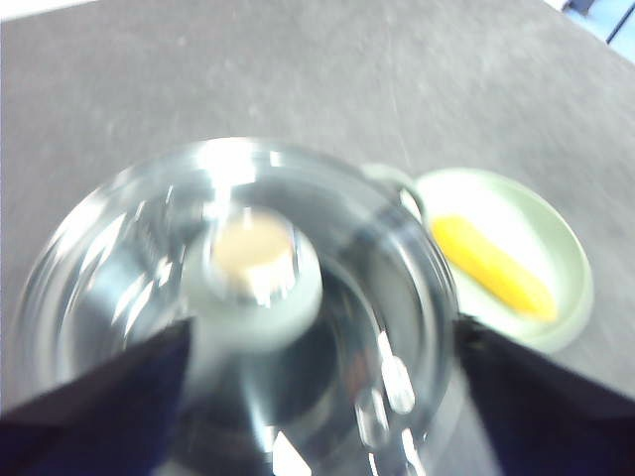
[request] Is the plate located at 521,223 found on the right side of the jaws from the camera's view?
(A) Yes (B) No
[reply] A
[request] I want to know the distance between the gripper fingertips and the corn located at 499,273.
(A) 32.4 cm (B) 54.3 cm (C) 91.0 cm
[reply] A
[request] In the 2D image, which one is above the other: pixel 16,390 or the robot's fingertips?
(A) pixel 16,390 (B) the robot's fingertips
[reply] B
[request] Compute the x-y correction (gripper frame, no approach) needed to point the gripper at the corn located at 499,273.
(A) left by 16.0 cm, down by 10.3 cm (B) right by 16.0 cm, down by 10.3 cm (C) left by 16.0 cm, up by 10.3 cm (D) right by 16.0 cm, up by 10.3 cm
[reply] B
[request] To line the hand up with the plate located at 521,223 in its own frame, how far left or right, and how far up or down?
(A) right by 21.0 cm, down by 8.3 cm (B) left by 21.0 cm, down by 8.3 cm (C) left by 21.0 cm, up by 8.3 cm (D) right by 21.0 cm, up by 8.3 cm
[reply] A
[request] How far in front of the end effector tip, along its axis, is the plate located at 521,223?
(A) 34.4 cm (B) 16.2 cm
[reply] A
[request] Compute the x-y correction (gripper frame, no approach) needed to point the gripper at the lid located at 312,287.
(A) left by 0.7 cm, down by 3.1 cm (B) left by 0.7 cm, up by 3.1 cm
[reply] A
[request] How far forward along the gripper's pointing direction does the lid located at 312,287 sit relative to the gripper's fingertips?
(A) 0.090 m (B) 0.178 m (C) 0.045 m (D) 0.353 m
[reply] A
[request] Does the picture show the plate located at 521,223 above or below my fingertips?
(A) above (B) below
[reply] A
